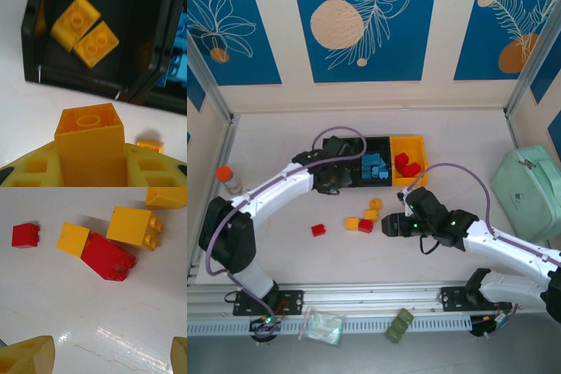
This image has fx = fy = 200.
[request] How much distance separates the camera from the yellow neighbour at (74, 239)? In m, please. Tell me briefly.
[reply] About 0.215 metres from the camera.
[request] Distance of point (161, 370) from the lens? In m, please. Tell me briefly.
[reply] Approximately 0.185 metres.
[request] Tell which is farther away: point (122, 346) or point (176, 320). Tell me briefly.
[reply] point (122, 346)
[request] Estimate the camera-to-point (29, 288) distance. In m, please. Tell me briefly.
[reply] Estimated at 0.301 metres.
